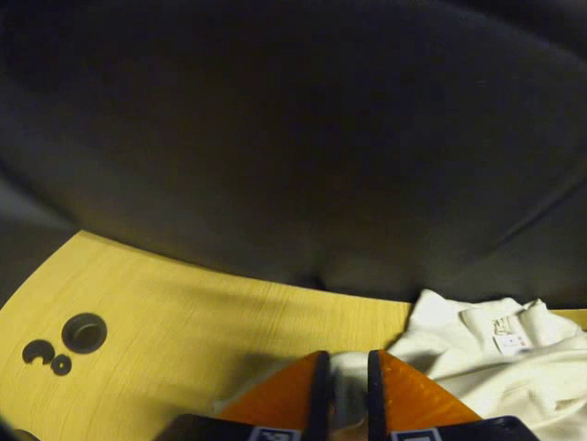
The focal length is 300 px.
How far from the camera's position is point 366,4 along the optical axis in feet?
0.273

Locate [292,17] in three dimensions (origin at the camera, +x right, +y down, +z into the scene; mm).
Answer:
(-6, -93, 95)

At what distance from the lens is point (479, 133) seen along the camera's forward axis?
0.111m

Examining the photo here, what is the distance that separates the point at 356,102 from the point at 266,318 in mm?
210

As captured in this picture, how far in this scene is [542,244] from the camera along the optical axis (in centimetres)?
14.9

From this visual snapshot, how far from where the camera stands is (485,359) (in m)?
0.191

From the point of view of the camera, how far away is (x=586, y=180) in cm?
10.2

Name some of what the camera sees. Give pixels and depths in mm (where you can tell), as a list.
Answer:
- yellow wooden table [161, 325]: 231 mm
- cream garment [560, 385]

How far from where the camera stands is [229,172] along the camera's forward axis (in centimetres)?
17.5

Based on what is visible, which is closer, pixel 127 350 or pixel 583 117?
pixel 583 117

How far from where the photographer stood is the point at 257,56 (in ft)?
0.370

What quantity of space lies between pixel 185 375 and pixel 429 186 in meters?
0.230

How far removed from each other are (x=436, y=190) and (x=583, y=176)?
0.089 meters

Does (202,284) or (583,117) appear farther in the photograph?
(202,284)

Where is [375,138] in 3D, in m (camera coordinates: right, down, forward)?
(0.038, -0.044, 0.131)

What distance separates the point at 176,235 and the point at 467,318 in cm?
28.0

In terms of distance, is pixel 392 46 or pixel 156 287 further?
pixel 156 287

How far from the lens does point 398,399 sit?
0.085 meters
